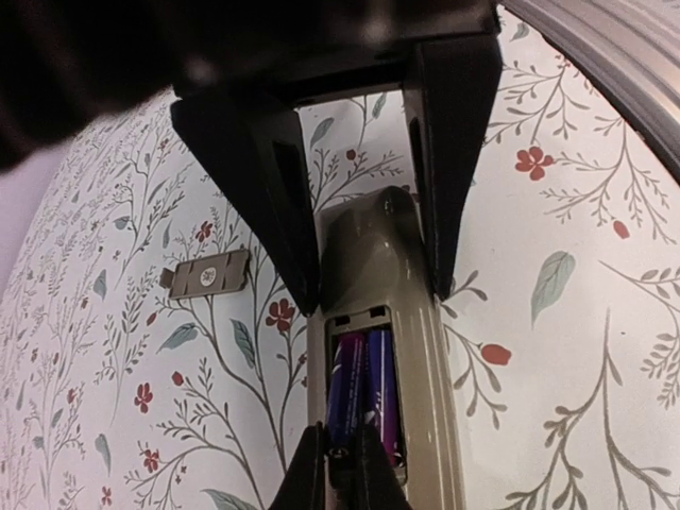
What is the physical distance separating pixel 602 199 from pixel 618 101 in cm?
8.5

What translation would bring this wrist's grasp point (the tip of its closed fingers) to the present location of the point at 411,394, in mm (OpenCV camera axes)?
(21, -11, 3)

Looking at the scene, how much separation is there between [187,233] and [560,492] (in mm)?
230

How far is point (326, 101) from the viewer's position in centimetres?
12.8

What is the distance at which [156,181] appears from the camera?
0.275m

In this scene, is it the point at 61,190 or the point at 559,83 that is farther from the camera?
the point at 61,190

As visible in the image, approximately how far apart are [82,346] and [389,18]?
275 mm

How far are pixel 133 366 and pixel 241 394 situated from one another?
0.086 meters

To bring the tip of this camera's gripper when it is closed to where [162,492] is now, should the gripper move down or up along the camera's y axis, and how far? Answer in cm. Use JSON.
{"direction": "down", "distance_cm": 6.5}

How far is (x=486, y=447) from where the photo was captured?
0.322 feet

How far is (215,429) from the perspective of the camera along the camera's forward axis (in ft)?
0.462

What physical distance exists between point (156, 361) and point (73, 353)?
0.359 feet

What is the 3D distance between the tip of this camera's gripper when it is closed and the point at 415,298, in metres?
0.048

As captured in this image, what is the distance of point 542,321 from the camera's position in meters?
0.110

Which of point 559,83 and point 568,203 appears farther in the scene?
point 559,83

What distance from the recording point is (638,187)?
0.113 m

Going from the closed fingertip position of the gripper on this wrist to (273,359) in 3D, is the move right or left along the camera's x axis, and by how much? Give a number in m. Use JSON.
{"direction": "left", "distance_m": 0.027}

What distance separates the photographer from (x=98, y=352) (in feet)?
0.665

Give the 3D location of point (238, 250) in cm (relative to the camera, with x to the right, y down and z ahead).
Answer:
(-5.2, 0.0, 18.7)

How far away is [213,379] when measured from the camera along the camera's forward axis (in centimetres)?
15.5

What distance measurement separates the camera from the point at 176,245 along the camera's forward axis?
0.706 ft

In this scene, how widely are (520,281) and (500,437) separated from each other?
56 millimetres

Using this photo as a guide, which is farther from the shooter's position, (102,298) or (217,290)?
(102,298)

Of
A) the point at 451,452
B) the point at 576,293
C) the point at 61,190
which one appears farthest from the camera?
the point at 61,190

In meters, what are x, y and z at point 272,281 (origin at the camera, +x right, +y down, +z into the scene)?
(-0.030, 0.015, 0.168)

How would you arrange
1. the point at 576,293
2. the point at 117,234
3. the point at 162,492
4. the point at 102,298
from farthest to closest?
the point at 117,234
the point at 102,298
the point at 162,492
the point at 576,293

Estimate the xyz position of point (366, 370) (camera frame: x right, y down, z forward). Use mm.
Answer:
(9, 36, 106)
